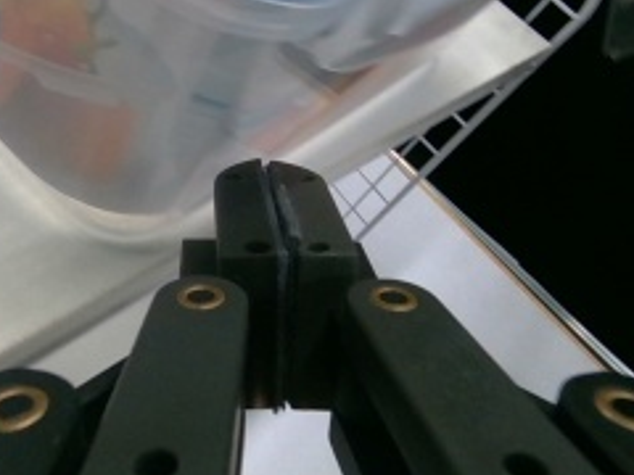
Q: Tell me whether the surface at <25, 381> is closer to the camera than the surface at <410, 230>. Reply YES or NO.
A: YES
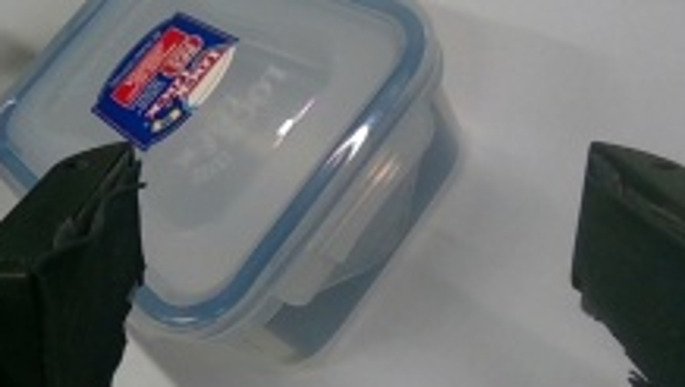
Q: Tell me whether the surface at <208, 316> is closer to the camera than the surface at <661, 246>. Reply YES or NO.
A: NO
